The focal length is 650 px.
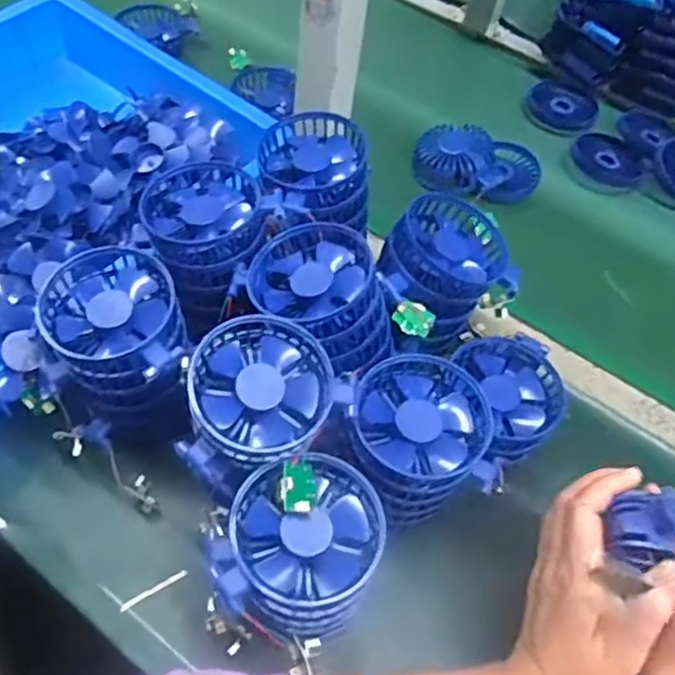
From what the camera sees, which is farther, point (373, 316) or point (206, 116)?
point (206, 116)

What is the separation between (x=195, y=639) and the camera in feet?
1.491

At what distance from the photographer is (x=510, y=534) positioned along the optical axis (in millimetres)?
536

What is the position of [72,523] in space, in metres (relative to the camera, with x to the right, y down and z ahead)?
(-0.209, 0.147, 0.491)

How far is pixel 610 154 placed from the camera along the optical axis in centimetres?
78.3

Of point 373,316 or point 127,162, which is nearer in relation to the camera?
point 373,316

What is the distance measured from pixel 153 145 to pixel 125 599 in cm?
38.7

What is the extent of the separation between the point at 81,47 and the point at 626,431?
67.6 centimetres

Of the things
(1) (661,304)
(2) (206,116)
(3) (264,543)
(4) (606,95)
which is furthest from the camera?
(4) (606,95)

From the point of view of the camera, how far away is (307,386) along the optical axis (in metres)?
0.422

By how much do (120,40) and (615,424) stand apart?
626 millimetres

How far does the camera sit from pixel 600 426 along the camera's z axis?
574 millimetres

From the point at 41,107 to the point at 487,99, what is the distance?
531 millimetres

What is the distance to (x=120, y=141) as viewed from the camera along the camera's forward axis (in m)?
0.576

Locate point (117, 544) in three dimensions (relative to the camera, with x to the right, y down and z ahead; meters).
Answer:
(-0.171, 0.161, 0.485)

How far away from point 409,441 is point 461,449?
3.4cm

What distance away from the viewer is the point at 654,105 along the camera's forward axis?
84.2 cm

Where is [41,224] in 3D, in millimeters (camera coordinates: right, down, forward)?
(-256, -98, 543)

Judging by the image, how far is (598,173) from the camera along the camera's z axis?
0.768m

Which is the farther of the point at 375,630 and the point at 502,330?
the point at 502,330

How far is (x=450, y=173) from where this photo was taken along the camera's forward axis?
2.339 feet

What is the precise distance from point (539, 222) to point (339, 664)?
1.732 feet

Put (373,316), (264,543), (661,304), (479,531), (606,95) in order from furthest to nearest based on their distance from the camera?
(606,95) > (661,304) > (479,531) > (373,316) > (264,543)
